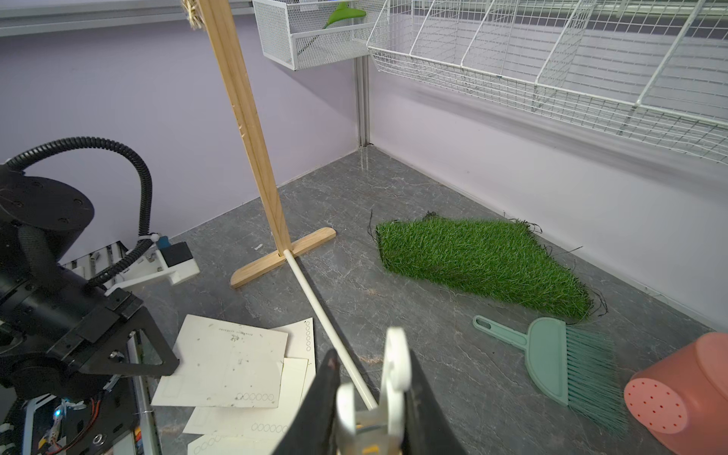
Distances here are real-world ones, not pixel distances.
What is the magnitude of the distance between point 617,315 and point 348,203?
1.820 ft

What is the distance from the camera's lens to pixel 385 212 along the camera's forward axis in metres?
0.631

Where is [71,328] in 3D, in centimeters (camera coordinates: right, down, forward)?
(-28.3, 9.6, 24.4)

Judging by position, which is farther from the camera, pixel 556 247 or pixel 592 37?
pixel 556 247

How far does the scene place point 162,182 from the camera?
1.877 ft

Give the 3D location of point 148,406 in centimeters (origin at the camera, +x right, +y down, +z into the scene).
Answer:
(-30.4, 24.1, 35.6)

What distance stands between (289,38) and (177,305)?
0.513 m

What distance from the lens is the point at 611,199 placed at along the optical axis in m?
0.457

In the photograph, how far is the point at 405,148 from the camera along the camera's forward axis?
0.793 m

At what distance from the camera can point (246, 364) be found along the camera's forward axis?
0.354 metres

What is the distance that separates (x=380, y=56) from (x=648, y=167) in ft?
1.604

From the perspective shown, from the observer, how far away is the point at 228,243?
571 mm

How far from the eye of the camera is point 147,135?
1.710ft

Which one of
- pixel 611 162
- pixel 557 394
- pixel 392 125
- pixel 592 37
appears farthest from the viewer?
pixel 392 125

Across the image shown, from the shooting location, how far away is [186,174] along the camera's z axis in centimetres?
59.7

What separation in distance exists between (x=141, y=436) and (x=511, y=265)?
23.34 inches

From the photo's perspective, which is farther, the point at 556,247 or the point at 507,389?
the point at 556,247

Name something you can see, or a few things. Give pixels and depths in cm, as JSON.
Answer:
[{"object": "white clothespin", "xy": [396, 361], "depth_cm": 7.9}]
